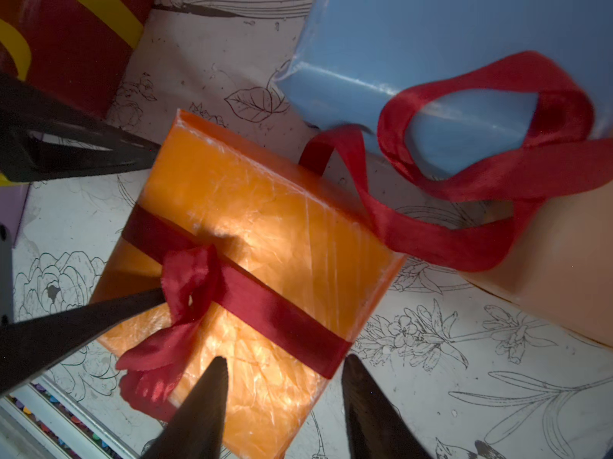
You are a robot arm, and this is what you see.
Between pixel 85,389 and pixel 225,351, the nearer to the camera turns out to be pixel 225,351.
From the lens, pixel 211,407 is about 7.5 cm away.
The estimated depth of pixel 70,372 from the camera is 23.0 cm.
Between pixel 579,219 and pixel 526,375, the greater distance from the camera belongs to pixel 526,375.
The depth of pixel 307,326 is 12.2 cm.
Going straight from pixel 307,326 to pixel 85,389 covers 25.5 cm.
